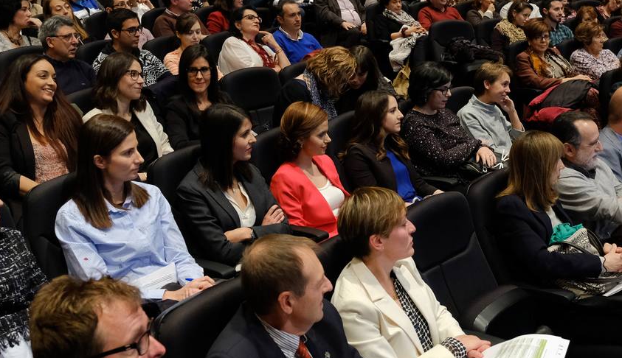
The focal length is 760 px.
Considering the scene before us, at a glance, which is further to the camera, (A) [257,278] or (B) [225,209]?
(B) [225,209]

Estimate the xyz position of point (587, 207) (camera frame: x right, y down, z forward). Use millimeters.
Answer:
(1060, 109, 2879)

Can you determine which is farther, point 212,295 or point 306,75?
point 306,75

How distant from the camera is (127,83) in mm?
3401

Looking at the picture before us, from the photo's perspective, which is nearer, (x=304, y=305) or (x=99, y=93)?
(x=304, y=305)

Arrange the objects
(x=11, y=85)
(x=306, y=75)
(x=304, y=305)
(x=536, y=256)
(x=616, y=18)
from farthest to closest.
(x=616, y=18) > (x=306, y=75) > (x=11, y=85) > (x=536, y=256) > (x=304, y=305)

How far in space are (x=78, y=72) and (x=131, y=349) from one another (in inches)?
114

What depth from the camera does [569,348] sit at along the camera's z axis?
2.48 meters

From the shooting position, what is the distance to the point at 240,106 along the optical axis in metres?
4.24

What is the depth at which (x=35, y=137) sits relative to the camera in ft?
9.98

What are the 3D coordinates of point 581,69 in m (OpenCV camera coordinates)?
(1.96, -0.79, 5.48)

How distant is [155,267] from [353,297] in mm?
758

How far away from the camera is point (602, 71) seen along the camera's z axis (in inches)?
217

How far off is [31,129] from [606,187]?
2.32 meters

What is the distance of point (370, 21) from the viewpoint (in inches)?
256

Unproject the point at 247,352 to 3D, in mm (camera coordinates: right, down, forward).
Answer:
(-136, 373, 1621)

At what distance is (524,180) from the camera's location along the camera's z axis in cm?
268

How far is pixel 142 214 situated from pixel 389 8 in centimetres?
447

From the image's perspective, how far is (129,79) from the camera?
3.40 m

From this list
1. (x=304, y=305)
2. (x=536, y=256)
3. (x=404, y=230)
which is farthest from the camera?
(x=536, y=256)

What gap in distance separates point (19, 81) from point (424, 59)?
11.2ft

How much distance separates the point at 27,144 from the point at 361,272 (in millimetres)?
1588

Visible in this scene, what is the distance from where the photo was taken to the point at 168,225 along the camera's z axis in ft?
8.44
